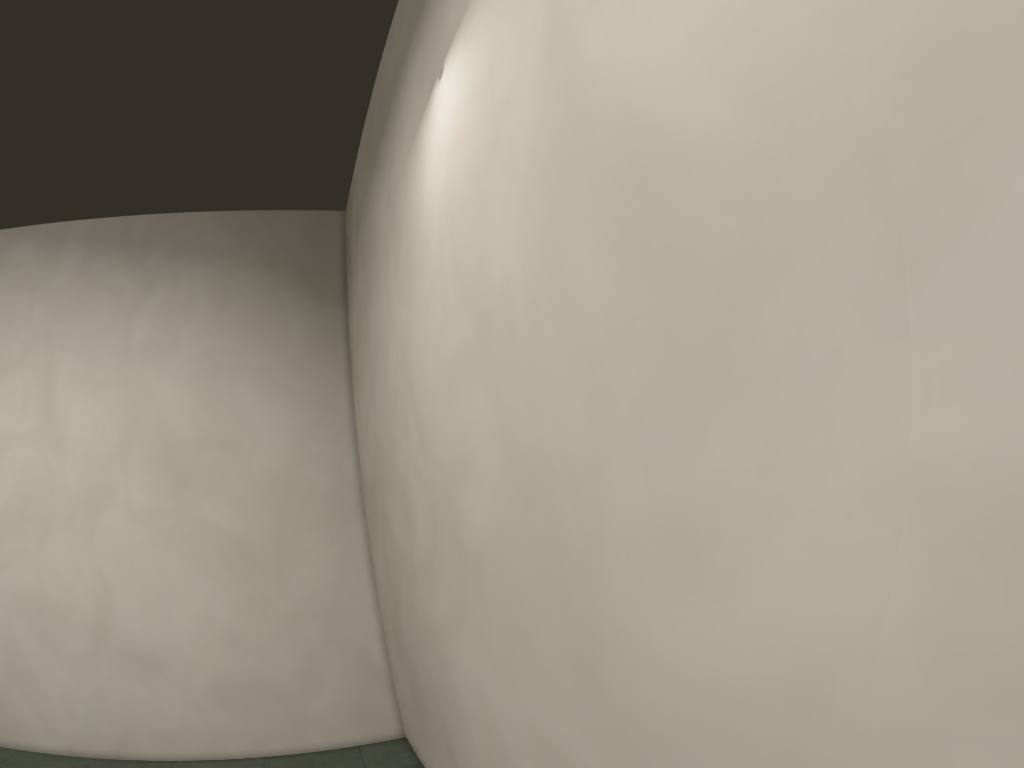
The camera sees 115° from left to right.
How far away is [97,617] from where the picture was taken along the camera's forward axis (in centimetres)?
147.6

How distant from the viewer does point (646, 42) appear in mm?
359

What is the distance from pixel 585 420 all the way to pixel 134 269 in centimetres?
248.6

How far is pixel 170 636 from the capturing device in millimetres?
1596

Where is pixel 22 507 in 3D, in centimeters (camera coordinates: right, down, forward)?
(-215.1, 54.3, 144.9)

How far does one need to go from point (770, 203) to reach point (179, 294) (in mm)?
2491

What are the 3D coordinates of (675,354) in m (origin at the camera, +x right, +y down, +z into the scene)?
(0.123, -0.022, 0.371)

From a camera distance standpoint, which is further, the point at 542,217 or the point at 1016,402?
the point at 542,217

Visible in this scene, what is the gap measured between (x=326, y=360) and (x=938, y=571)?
2.329 meters

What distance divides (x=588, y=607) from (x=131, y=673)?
2167 mm

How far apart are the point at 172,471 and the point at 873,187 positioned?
234.5 cm

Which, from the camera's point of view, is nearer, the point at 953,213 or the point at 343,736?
the point at 953,213

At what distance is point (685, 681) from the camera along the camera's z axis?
1.162 ft

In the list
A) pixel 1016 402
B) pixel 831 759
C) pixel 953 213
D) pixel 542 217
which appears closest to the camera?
pixel 1016 402

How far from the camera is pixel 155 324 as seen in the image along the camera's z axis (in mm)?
1949

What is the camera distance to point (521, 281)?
23.91 inches

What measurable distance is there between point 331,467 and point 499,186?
1.760 metres

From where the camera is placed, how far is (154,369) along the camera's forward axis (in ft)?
6.222

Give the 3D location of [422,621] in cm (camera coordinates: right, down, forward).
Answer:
(-23.7, 62.9, 123.4)

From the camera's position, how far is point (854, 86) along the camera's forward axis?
8.07 inches

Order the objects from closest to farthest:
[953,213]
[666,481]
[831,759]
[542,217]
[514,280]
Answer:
[953,213] → [831,759] → [666,481] → [542,217] → [514,280]

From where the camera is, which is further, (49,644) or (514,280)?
(49,644)

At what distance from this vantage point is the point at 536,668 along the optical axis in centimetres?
61.2
